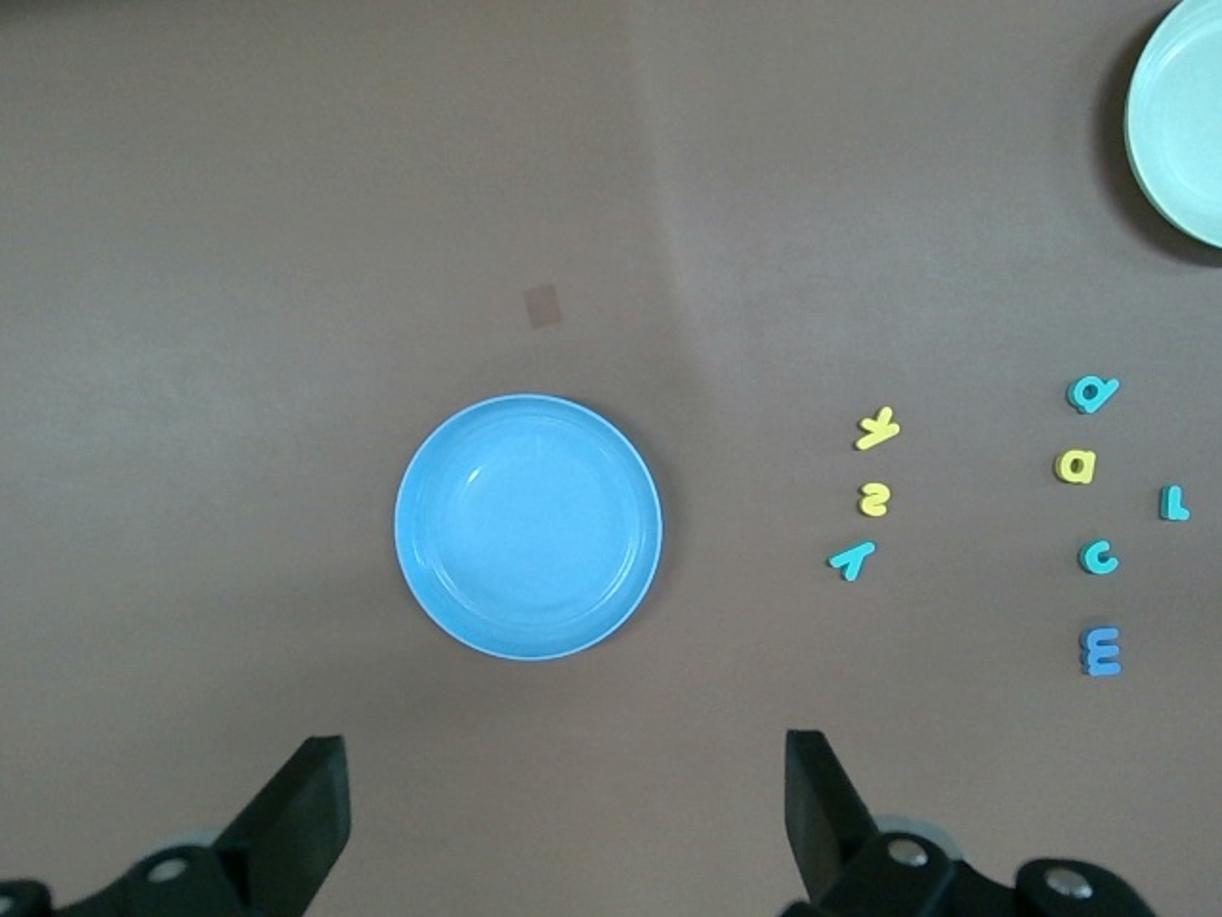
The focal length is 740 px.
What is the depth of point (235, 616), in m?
0.583
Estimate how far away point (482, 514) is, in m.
0.567
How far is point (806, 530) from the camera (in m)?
0.565
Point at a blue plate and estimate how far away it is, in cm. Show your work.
Location: (529, 530)
Edge pixels: (394, 527), (663, 527)
Apparent size = 663 - 394 = 269 px
Real size ≈ 20.1 cm
Distance = focal length · real size / apparent size = 740 · 20.1 / 269 = 55.3 cm
